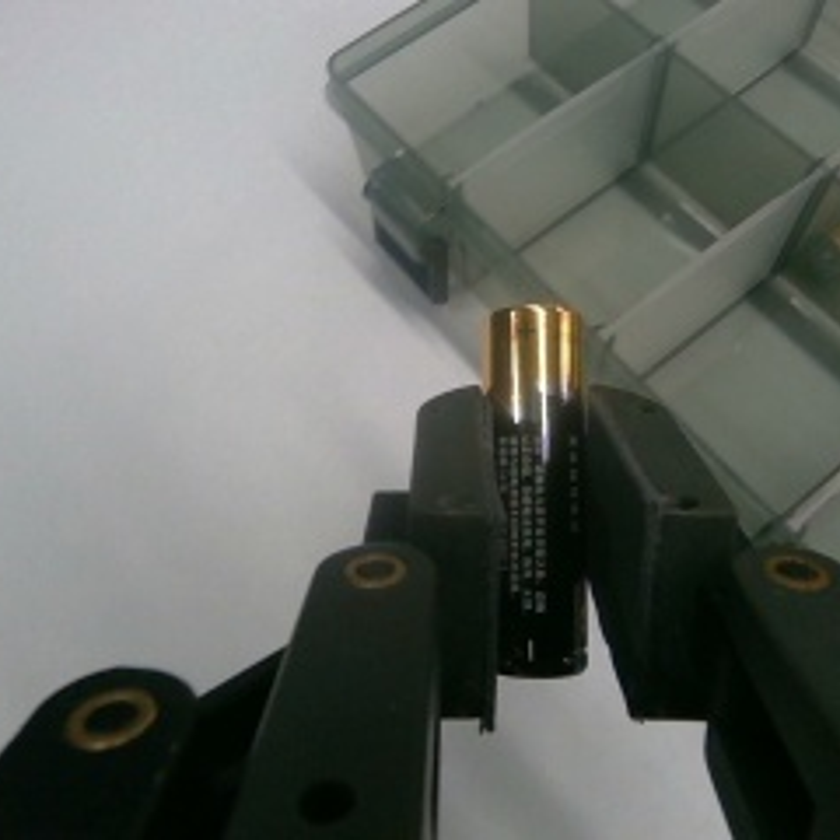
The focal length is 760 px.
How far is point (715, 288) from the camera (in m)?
0.17
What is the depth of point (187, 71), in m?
0.24
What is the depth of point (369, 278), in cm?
20.4
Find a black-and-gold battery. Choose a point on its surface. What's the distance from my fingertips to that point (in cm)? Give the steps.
Where the fingertips would meet: pixel (523, 478), depth ≈ 11.2 cm
Black-and-gold battery: pixel (533, 334), depth ≈ 10.6 cm
Forward = object depth - fingertip depth = 10.6 - 11.2 = -0.6 cm
Right of the fingertips ≈ 0.1 cm
Down from the fingertips ≈ -2.0 cm
Total distance = sqrt(forward^2 + right^2 + down^2) = sqrt((-0.6)^2 + 0.1^2 + (-2.0)^2) = 2.1 cm
